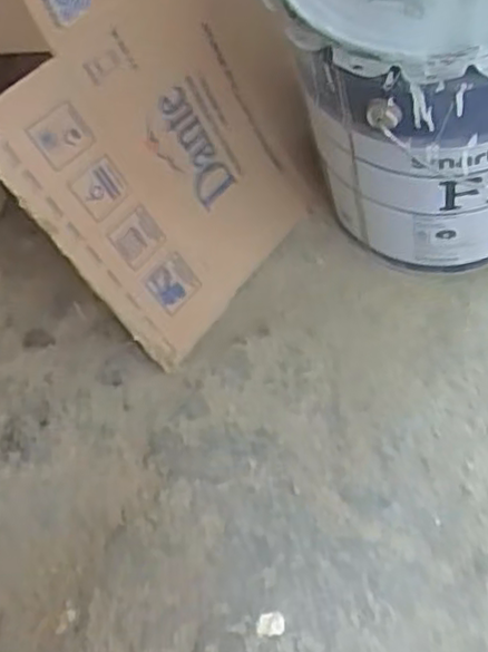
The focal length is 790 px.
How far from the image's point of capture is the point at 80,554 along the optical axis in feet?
2.612

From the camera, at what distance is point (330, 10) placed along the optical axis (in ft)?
2.088

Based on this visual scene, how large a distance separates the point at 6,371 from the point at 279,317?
1.021 feet

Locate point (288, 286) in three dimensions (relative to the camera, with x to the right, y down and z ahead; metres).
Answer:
(0.051, -0.046, 0.914)

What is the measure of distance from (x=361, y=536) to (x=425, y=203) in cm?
33.2

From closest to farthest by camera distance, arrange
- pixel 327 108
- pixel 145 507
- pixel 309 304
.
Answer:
pixel 327 108 → pixel 145 507 → pixel 309 304

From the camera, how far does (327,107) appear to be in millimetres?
708

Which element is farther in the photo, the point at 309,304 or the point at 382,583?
the point at 309,304

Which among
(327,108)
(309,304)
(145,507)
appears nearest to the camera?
(327,108)

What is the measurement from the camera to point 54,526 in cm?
81.2

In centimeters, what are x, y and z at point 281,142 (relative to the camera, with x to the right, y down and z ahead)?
(4.6, -22.8, 96.1)

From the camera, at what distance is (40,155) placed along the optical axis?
0.777 m

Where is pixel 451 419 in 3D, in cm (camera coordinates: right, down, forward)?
(21.6, 9.7, 81.6)

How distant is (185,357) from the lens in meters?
0.880

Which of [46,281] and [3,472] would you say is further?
[46,281]

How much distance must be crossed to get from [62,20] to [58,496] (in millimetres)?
477

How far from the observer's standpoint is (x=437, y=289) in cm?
89.3

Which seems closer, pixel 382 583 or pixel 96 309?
pixel 382 583

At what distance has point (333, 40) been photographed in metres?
0.620

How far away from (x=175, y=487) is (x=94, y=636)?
152mm

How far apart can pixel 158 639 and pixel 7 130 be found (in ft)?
1.628

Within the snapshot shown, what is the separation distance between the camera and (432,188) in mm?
752

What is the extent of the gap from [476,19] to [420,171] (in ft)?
0.544
